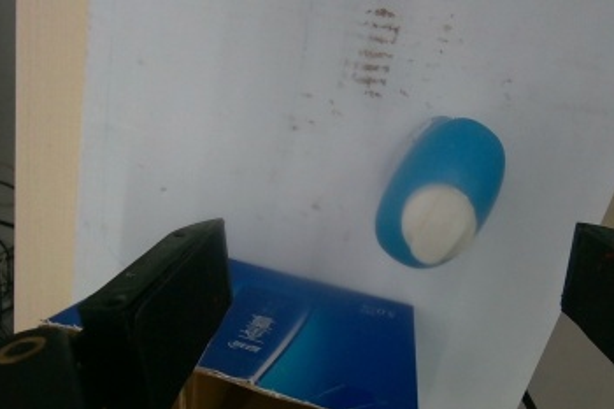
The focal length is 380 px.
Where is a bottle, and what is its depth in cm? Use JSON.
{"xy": [441, 200], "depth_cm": 16.2}
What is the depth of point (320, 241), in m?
0.375
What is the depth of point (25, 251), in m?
0.438
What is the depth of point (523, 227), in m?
0.354
